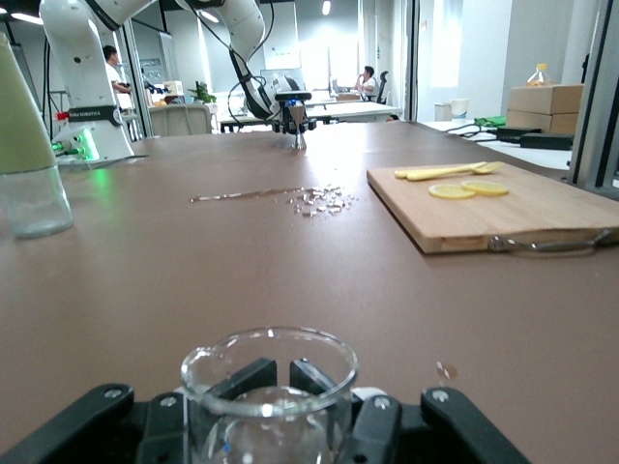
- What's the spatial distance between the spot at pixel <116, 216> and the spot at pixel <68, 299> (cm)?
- 25.0 cm
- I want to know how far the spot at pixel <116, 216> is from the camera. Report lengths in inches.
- 21.2 in
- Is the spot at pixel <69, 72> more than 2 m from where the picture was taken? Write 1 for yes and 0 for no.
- 0
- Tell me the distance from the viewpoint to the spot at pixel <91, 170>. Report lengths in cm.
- 93.3 cm
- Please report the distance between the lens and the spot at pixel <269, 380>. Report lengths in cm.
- 14.1 cm
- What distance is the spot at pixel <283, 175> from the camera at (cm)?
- 72.9 cm
